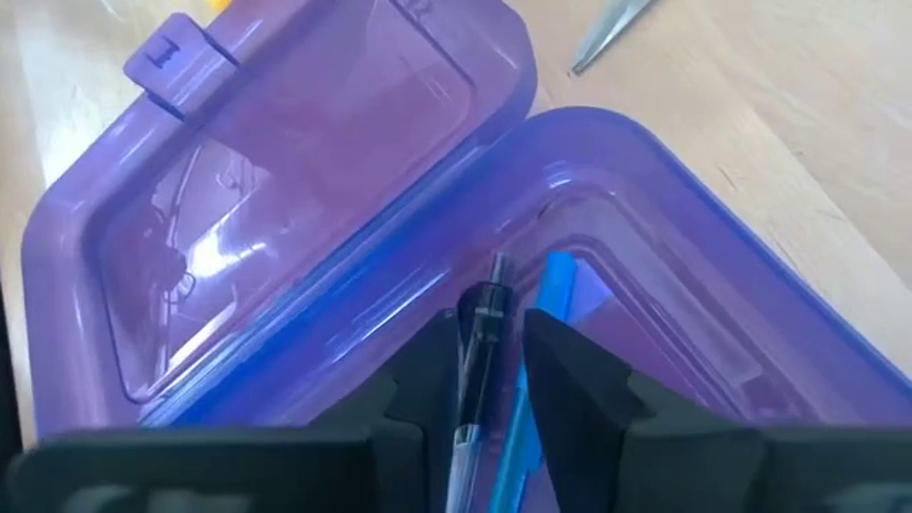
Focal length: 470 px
Distance from the claw tips to the blue pen at (557, 282) is estimated at 3 centimetres.
Along the gripper's pointing direction, the slim pen at (479, 338) lies ahead of the fingertips by 2 centimetres.
In the gripper's camera frame, the direction toward the slim pen at (479, 338) is down.
